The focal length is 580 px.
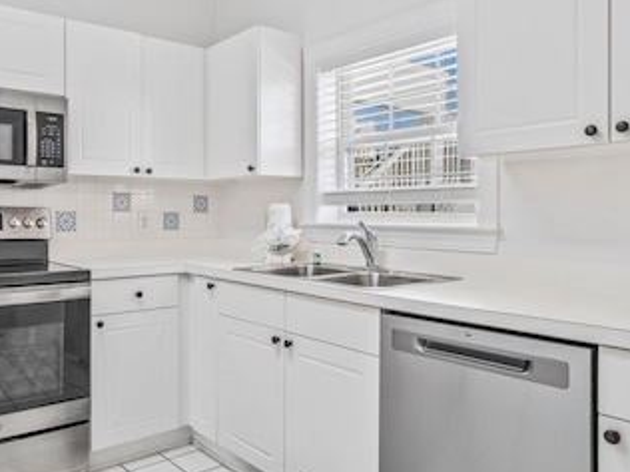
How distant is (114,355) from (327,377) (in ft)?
3.44

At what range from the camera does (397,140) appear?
2643 millimetres

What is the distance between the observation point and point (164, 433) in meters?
2.75

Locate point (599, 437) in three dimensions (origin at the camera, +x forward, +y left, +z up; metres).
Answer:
(1.40, -0.63, -0.45)

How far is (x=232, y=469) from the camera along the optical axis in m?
2.61

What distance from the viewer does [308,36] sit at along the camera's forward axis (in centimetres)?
298

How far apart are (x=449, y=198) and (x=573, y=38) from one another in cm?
86

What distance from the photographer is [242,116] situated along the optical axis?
9.61 ft

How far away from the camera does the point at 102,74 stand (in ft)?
9.00

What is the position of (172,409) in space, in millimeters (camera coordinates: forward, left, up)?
(2725, 689, -825)

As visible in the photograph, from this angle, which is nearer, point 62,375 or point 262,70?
point 62,375

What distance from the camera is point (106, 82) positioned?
2759 millimetres

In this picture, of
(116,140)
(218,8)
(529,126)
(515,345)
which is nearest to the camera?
(515,345)

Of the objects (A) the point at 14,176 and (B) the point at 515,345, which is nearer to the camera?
(B) the point at 515,345

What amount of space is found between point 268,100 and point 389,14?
70 centimetres

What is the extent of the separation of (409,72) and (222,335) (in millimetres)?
1421

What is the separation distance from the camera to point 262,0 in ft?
10.7

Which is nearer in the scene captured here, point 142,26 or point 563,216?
point 563,216

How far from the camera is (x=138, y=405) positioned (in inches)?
102

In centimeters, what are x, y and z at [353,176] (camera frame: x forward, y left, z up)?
(285, -18, 29)

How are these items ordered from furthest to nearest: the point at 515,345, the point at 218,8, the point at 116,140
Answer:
1. the point at 218,8
2. the point at 116,140
3. the point at 515,345

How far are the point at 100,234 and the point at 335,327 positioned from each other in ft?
5.40

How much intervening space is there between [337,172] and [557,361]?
1638mm
